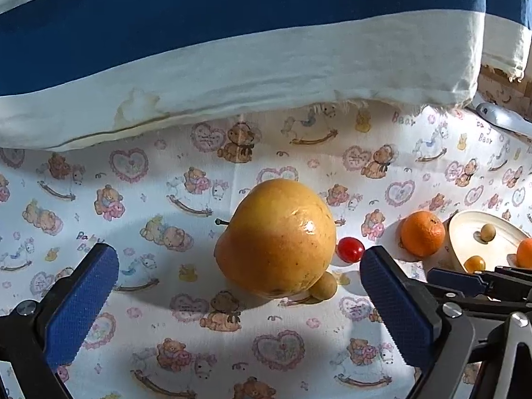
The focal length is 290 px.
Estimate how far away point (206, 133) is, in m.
0.23
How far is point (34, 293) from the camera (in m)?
0.18
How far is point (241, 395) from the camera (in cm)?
13.4
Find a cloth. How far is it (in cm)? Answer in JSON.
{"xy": [185, 365], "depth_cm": 14.9}
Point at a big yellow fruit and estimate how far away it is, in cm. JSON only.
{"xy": [276, 246], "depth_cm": 16.2}
